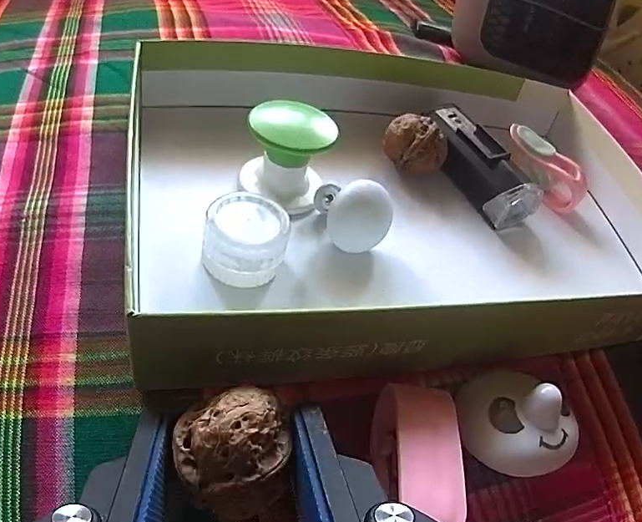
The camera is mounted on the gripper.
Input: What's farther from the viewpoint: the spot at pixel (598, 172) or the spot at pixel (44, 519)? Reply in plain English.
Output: Out of the spot at pixel (598, 172) and the spot at pixel (44, 519), the one further from the camera is the spot at pixel (598, 172).
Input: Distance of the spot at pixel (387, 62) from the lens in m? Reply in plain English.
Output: The camera is separated from the spot at pixel (387, 62) by 0.234 metres.
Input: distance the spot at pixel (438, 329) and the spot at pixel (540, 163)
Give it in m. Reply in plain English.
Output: The 3D distance between the spot at pixel (438, 329) and the spot at pixel (540, 163) comes to 0.141 metres.
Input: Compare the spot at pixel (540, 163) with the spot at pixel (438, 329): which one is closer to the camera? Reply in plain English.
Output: Of the spot at pixel (438, 329) and the spot at pixel (540, 163), the one nearer the lens is the spot at pixel (438, 329).
